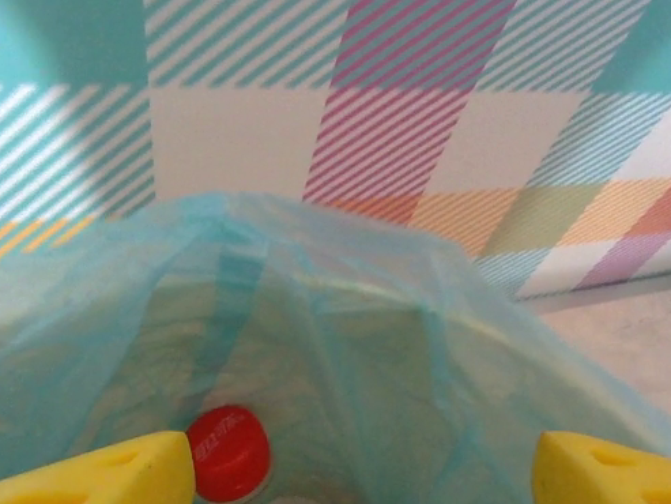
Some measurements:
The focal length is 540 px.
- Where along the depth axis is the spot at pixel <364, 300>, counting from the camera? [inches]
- It's 5.6 in away.
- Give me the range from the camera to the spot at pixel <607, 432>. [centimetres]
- Looks like 13.5 cm.
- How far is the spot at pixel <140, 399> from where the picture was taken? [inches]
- Estimated at 6.5 in.
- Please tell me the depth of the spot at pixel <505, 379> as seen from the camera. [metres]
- 0.142 m or so.
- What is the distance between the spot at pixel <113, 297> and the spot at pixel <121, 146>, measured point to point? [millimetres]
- Close to 167 mm.
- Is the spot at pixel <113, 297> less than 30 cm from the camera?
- Yes
